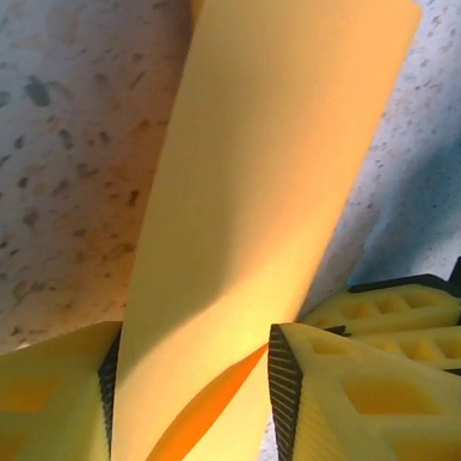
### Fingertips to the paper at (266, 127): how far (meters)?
0.045 m

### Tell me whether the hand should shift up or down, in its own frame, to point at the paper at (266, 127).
up

